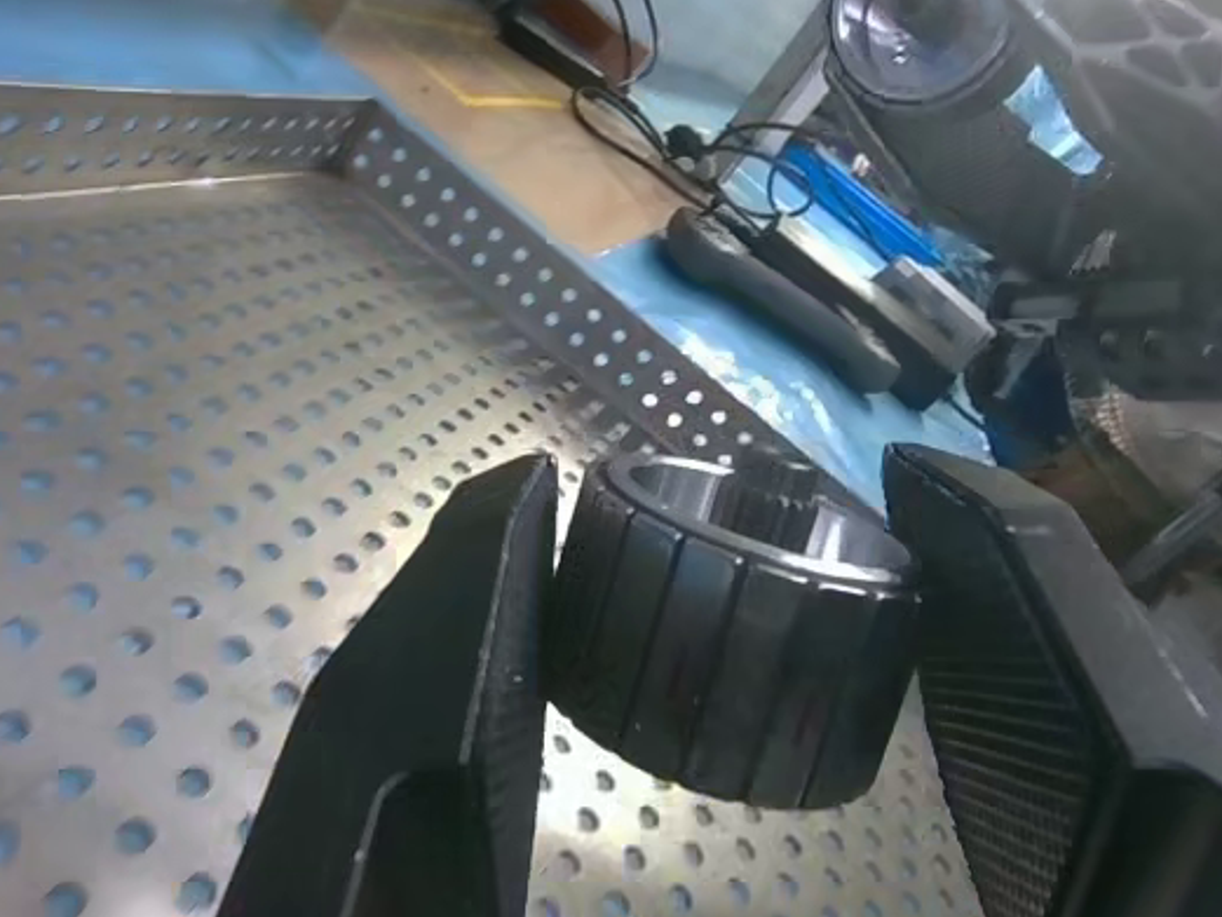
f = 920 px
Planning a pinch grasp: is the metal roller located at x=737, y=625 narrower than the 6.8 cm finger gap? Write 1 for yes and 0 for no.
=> 1
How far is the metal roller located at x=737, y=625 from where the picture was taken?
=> 79 mm.
